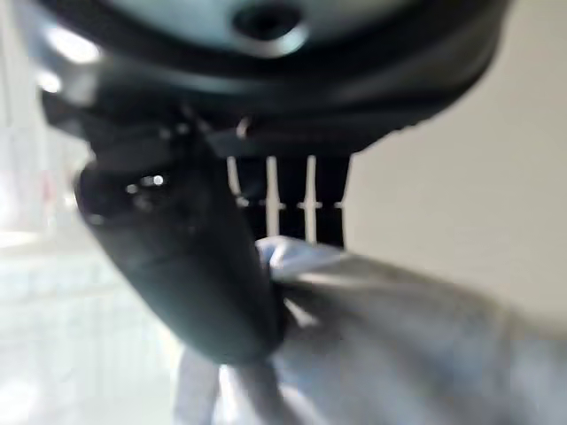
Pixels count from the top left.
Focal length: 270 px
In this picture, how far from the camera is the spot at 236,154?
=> Close to 0.085 metres.
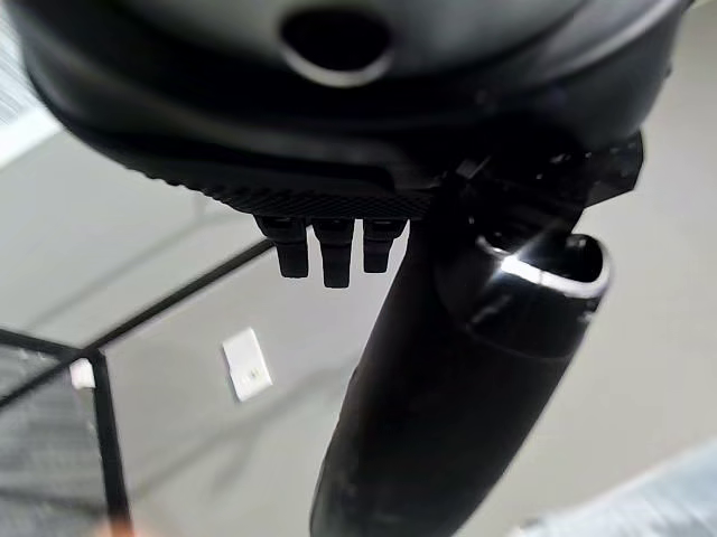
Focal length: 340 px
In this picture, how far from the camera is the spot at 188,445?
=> Close to 0.766 metres.
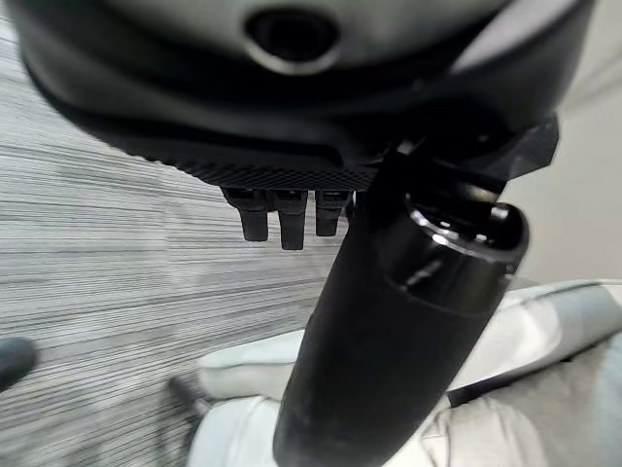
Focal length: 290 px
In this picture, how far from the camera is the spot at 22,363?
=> Close to 0.443 metres.
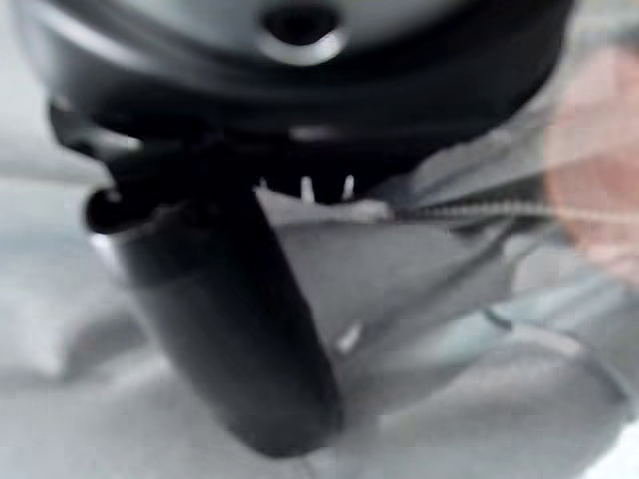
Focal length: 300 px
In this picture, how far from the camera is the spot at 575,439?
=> Close to 0.110 metres.
